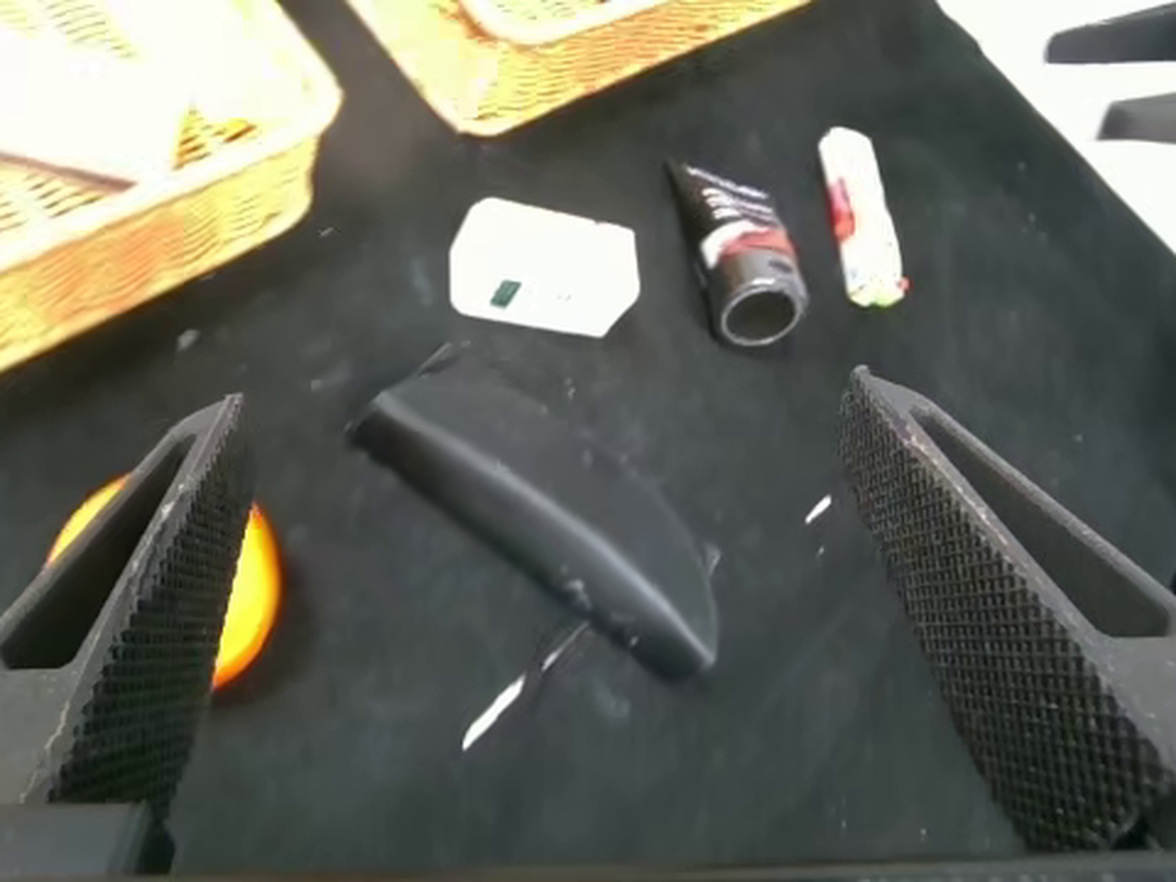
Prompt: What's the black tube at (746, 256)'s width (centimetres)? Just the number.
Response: 5.1

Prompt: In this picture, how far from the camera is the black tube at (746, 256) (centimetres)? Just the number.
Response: 41.6

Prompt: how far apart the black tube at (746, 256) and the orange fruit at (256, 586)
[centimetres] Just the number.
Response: 30.1

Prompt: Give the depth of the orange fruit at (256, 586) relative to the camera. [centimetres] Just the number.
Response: 26.0

